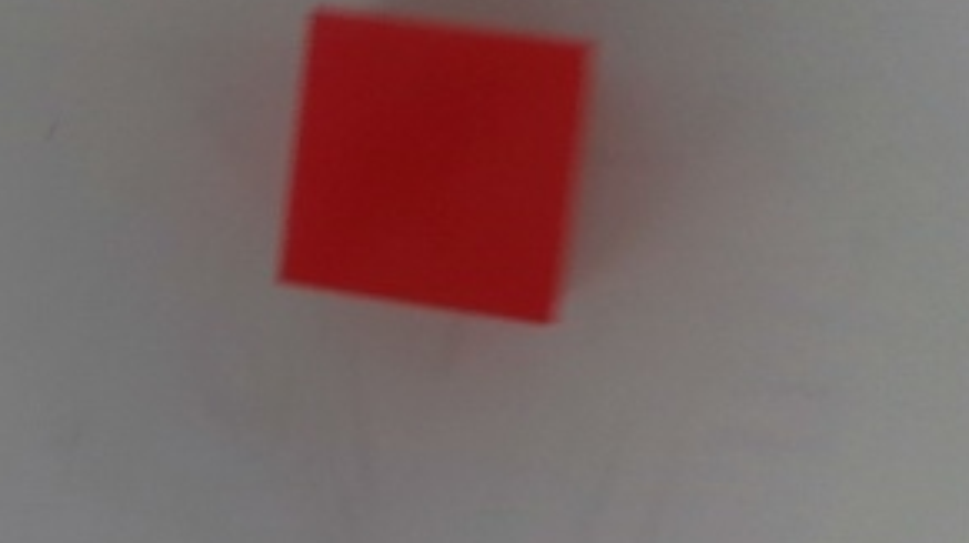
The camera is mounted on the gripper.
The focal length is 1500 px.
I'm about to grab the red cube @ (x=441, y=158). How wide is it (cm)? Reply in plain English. Edge to edge, the red cube @ (x=441, y=158) spans 4.7 centimetres.
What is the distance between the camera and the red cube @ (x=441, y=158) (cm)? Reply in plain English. The red cube @ (x=441, y=158) has a depth from the camera of 24.9 centimetres.
